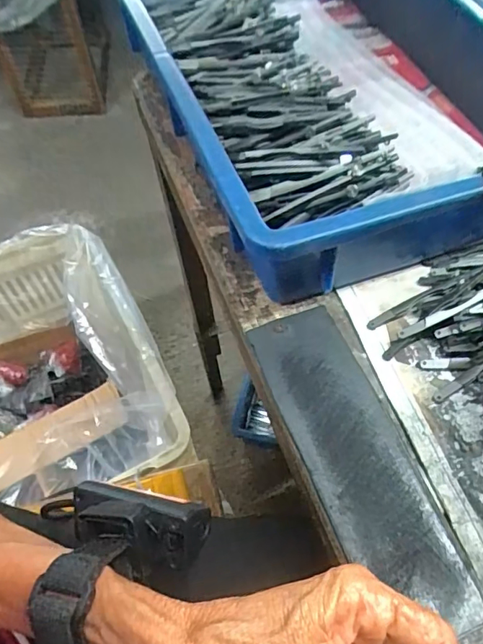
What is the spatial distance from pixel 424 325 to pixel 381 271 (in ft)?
0.211

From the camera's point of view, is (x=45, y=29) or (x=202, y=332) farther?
(x=45, y=29)

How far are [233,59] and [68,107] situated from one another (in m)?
1.286

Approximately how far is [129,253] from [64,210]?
199 millimetres

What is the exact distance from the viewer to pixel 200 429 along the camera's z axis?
0.979 meters

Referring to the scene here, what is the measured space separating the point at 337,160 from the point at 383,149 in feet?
0.099

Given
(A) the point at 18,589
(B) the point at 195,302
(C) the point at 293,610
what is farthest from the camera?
(B) the point at 195,302

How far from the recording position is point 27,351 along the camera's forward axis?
91.0 cm

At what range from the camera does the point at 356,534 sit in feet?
0.814

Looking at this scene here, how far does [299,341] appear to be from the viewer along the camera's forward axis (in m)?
0.327

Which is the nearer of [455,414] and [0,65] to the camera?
[455,414]

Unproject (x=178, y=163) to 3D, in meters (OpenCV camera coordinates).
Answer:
(-0.051, -0.131, 0.457)

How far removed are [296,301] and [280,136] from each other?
0.114 meters

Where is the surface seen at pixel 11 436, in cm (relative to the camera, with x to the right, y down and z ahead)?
(-35.2, 18.3, 79.6)

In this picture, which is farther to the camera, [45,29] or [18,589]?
[45,29]

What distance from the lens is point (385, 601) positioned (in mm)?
177

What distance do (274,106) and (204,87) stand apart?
63 mm

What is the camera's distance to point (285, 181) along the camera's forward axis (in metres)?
0.343

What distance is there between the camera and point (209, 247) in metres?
0.401

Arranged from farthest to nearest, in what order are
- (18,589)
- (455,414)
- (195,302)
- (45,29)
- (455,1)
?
(45,29)
(195,302)
(455,1)
(455,414)
(18,589)

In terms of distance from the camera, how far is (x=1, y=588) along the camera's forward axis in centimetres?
21.7

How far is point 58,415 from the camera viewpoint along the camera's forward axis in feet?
2.607

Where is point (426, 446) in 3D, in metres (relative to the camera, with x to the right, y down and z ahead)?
(0.113, 0.077, 0.286)
